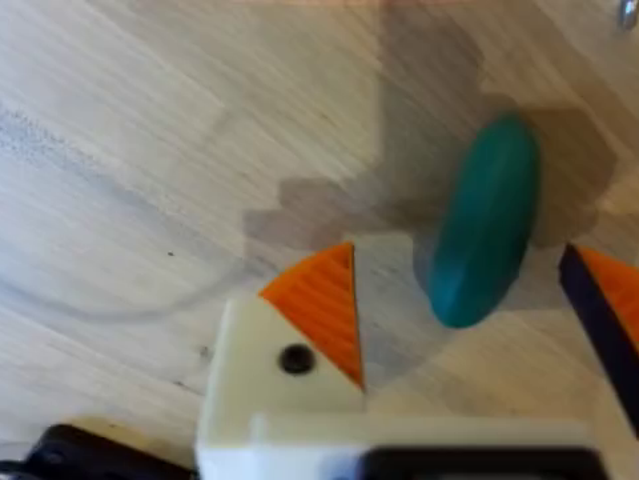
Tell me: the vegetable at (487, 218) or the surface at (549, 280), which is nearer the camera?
Should be the vegetable at (487, 218).
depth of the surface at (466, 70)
Close to 16.8 centimeters.
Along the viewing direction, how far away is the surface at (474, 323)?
Somewhere near 19.8 centimeters.
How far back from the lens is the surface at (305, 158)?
About 18.5 centimeters from the camera.
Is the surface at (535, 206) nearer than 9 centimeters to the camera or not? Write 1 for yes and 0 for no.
0
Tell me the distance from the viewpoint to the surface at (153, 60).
Looks like 16.7 centimeters.
